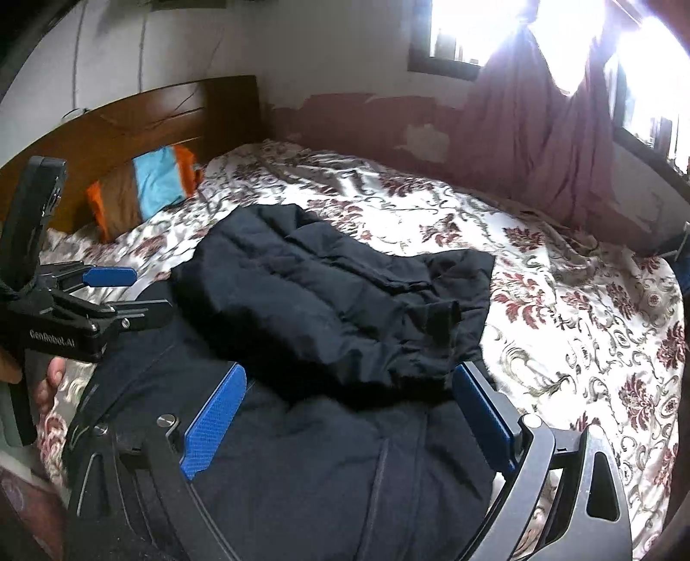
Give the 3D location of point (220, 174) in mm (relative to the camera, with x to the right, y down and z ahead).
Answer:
(-582, -538, 1036)

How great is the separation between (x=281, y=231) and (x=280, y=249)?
2.82 inches

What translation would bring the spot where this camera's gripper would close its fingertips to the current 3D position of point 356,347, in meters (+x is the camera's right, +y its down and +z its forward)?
(0.009, 0.027, 0.169)

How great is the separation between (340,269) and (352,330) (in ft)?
0.385

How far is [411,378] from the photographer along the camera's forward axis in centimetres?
27.3

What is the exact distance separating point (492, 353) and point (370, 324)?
0.167 metres

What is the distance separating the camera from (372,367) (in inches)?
11.31

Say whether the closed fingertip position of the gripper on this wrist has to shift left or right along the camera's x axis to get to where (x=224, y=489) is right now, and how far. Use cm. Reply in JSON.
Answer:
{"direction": "left", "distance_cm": 10.9}

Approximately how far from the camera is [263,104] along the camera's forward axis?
1216 mm

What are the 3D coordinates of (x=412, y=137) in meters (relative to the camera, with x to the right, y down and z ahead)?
(0.281, -0.662, 0.982)

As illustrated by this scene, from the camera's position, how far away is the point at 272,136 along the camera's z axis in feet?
4.388

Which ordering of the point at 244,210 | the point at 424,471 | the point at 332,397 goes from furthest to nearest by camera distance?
the point at 244,210 → the point at 332,397 → the point at 424,471

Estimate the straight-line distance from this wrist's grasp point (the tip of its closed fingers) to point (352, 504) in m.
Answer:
0.142

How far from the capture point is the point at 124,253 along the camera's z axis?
0.584 meters

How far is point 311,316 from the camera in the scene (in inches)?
12.46

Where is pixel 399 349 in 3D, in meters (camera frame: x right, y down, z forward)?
(0.061, 0.068, 0.303)

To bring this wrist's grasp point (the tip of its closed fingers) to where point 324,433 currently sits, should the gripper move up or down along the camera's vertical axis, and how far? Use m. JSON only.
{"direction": "down", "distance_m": 0.099}

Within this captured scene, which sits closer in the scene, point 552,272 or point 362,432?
point 362,432

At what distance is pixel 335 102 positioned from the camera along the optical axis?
41.68 inches

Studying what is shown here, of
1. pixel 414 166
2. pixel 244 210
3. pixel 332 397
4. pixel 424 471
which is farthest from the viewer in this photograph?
pixel 414 166

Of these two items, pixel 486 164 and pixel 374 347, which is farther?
pixel 486 164

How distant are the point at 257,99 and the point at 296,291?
141.3 cm

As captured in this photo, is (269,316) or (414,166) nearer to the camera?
(269,316)

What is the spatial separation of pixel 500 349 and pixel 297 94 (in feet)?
4.795

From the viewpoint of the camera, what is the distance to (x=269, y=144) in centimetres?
118.0

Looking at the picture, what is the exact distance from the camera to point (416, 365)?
11.10 inches

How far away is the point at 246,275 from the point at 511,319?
1.266 ft
